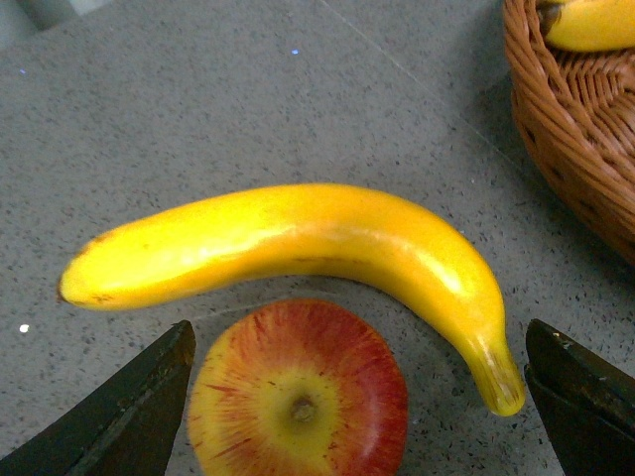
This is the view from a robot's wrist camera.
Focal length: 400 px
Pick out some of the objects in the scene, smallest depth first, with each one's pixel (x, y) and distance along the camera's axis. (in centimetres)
1. red yellow apple: [297, 387]; 10.9 cm
2. brown wicker basket: [573, 114]; 15.0 cm
3. yellow banana: [394, 245]; 15.2 cm

